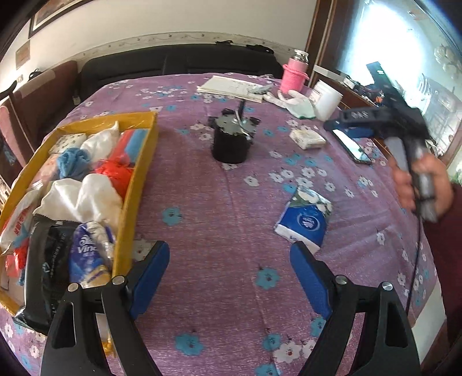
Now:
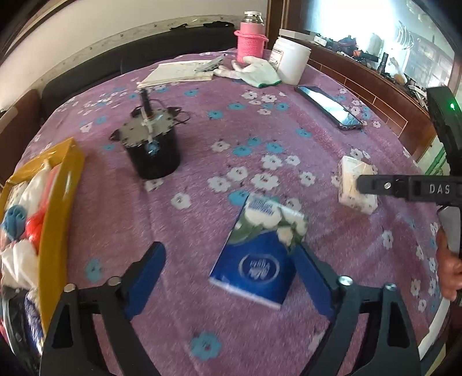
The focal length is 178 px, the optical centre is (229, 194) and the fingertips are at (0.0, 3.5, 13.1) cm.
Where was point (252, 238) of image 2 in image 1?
[303, 205]
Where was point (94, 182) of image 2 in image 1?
[171, 153]
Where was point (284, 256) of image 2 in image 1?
[322, 218]
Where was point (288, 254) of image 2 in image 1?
[324, 218]
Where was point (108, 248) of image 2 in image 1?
[189, 201]
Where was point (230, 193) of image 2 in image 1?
[283, 184]
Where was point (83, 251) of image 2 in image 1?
[161, 200]
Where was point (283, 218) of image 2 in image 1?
[320, 200]
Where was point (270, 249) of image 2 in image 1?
[314, 213]
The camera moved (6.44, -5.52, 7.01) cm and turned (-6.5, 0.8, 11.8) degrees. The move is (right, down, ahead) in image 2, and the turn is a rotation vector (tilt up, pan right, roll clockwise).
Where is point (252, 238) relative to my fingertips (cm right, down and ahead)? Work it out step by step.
In image 1: (303, 205)
Lens distortion: small
Without the rotation = (303, 205) rotated by (6.5, -0.8, -11.8) degrees = (299, 170)
Disparity in y = 170 − 238 = -68 px
Pixels from centre = 170 − 194 = -24 px
Depth = (focal length × move down − pixels from centre × move ahead) / disparity = (178 × (-5.52) − (-24) × 7.01) / (-68) = (-982.56 − (-168.24)) / (-68) = -814.32 / (-68) = 12.0 cm
Right of the camera = (x − centre x) × depth / focal length = (252 − 229) × 12.0 / 178 = 1.6 cm
Down from the camera = (y − centre y) × depth / focal length = (238 − 194) × 12.0 / 178 = 3.0 cm
From the fingertips = (right, down, depth) − fingertips = (1.6, 3.0, 12.0) − (0.0, 3.5, 13.1) = (1.6, -0.5, -1.1) cm
Between the fingers? yes
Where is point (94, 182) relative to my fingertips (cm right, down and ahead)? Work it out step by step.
In image 1: (171, 153)
Lens distortion: too large to triangulate
Estimated depth ≈ 17.3 cm
Right of the camera ≈ -16.8 cm
Down from the camera ≈ -1.5 cm
From the fingertips = (right, down, depth) − fingertips = (-16.8, -1.5, 17.3) − (0.0, 3.5, 13.1) = (-16.8, -5.0, 4.2) cm
Between the fingers? no
